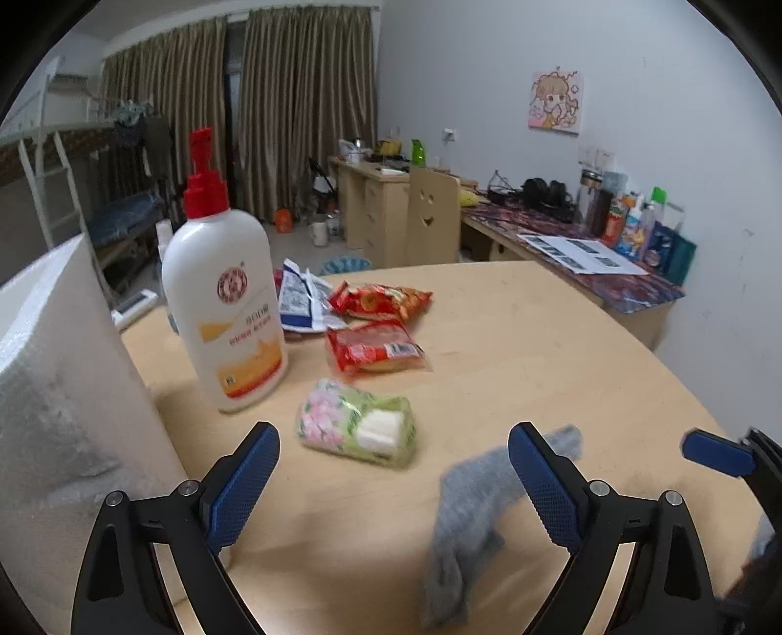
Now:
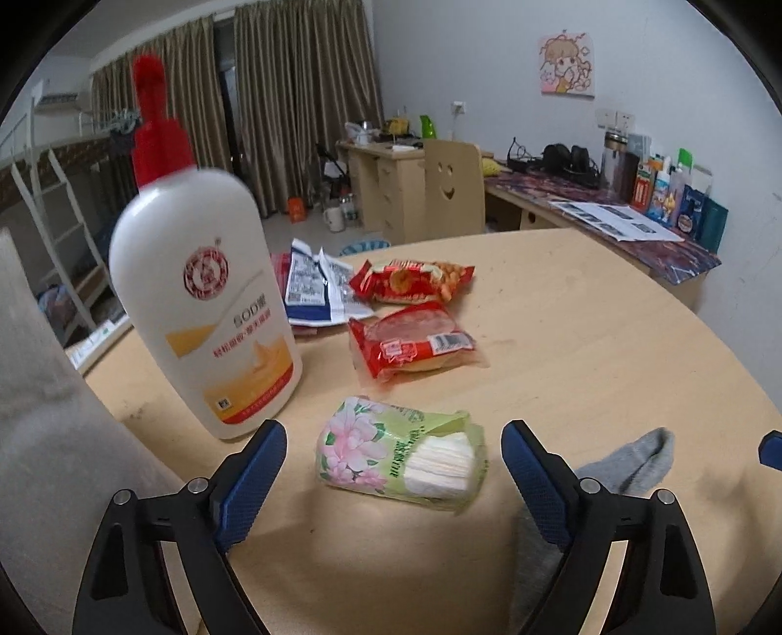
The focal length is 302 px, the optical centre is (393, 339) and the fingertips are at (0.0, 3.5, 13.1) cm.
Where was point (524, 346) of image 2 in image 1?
[465, 357]
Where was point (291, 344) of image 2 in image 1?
[282, 343]
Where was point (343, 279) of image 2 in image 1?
[324, 295]
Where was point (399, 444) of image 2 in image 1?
[355, 413]
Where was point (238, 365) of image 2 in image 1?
[244, 353]
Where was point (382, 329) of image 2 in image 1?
[351, 337]
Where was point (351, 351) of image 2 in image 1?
[325, 351]
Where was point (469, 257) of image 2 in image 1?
[431, 284]
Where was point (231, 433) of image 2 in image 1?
[231, 404]
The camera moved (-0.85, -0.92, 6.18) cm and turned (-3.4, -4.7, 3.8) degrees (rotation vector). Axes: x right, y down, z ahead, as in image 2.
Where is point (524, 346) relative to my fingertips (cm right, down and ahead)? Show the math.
Match in image 1: (465, 357)
Lens distortion: too large to triangulate
Depth ≈ 21.1 cm
Right of the camera ≈ 9.9 cm
Down from the camera ≈ 0.5 cm
Offset = (right, down, depth) − fingertips = (9.9, 0.5, 21.1) − (0.0, 3.5, 13.1) = (9.9, -3.0, 8.0) cm
Is that point where the fingertips would close? no
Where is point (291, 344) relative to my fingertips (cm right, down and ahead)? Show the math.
Match in image 1: (282, 343)
Lens distortion: too large to triangulate
Depth ≈ 17.4 cm
Right of the camera ≈ -6.1 cm
Down from the camera ≈ 0.3 cm
Offset = (right, down, depth) − fingertips = (-6.1, 0.3, 17.4) − (0.0, 3.5, 13.1) = (-6.1, -3.2, 4.3) cm
Is that point where the fingertips would close? no
